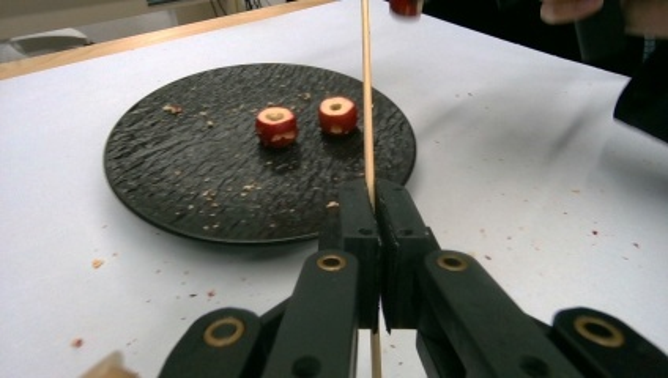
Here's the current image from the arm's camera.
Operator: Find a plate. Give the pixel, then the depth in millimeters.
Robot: <196, 166>, 223 mm
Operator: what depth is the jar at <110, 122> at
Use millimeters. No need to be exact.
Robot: I'd need a view that shows the jar, and this one doesn't.
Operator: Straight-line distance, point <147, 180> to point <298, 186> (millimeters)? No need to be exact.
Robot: around 90 mm
